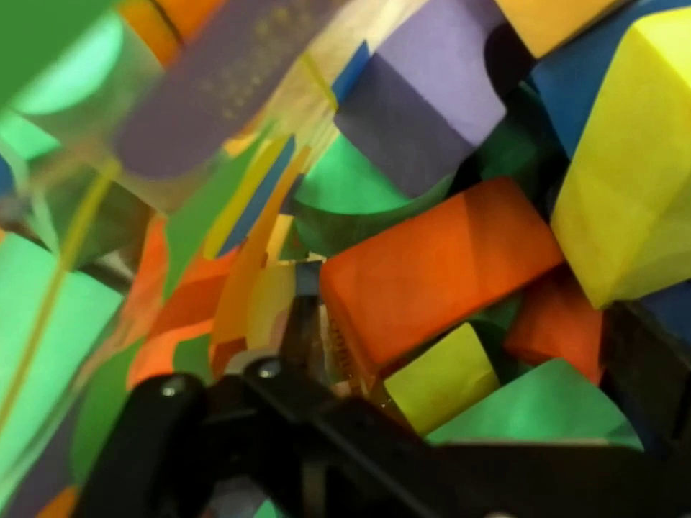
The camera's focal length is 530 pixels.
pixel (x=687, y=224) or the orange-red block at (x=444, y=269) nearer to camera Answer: Pixel (x=687, y=224) sits closer.
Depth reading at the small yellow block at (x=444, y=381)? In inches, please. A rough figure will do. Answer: Maybe 6 inches.
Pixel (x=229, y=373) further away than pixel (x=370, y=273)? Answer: No.
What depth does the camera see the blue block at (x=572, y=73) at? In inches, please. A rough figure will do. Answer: The camera is 6 inches from the blue block at (x=572, y=73).
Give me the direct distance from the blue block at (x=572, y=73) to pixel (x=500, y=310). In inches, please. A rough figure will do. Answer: Roughly 3 inches in a straight line.
